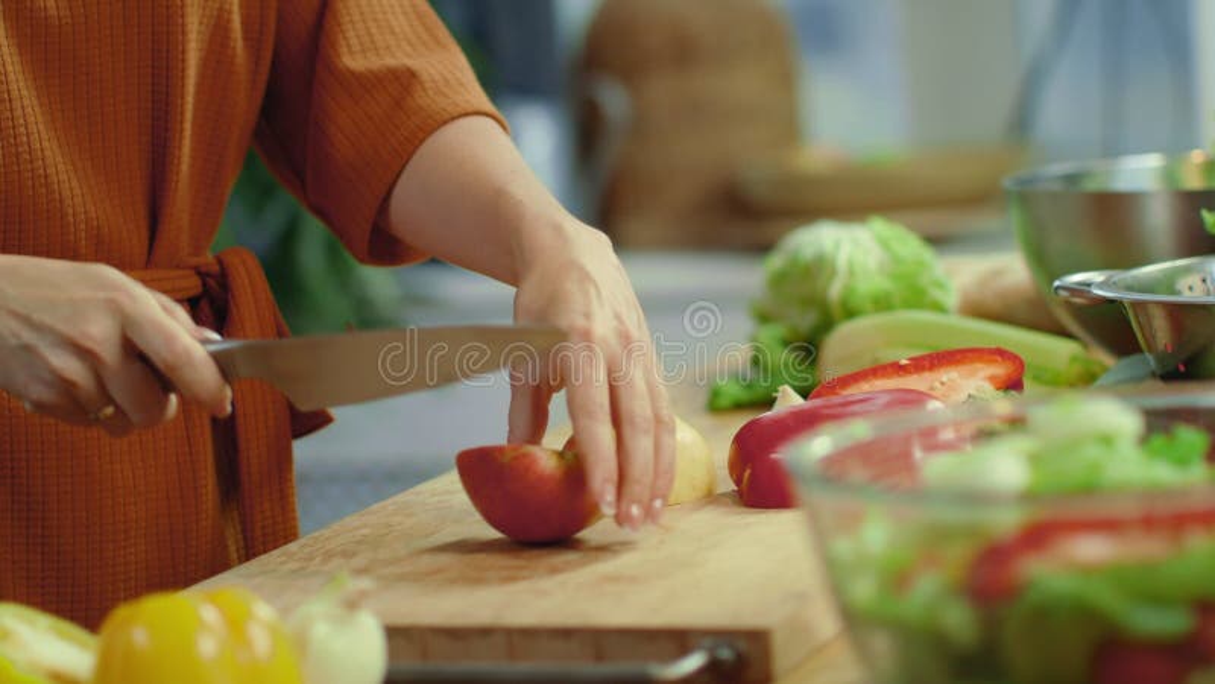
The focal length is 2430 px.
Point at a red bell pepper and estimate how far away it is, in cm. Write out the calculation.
Location: (793, 424)
Edge pixels: (731, 478), (924, 392)
Apparent size = √((924 - 731)² + (478 - 392)²) = 211 px
Physical size ≈ 11.1 cm
Distance = focal length × physical size / apparent size = 2430 × 11.1 / 211 = 127.8 cm
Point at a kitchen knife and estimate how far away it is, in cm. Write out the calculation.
Location: (380, 359)
Edge pixels: (222, 371), (562, 341)
Apparent size = √((562 - 222)² + (371 - 341)²) = 341 px
Physical size ≈ 16.5 cm
Distance = focal length × physical size / apparent size = 2430 × 16.5 / 341 = 117.6 cm
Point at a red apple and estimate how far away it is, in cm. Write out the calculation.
Location: (527, 491)
Edge pixels: (456, 464), (597, 517)
Apparent size = √((597 - 456)² + (517 - 464)²) = 151 px
Physical size ≈ 7.5 cm
Distance = focal length × physical size / apparent size = 2430 × 7.5 / 151 = 120.7 cm
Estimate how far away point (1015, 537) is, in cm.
88.0
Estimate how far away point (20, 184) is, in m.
1.377
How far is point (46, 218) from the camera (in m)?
1.386
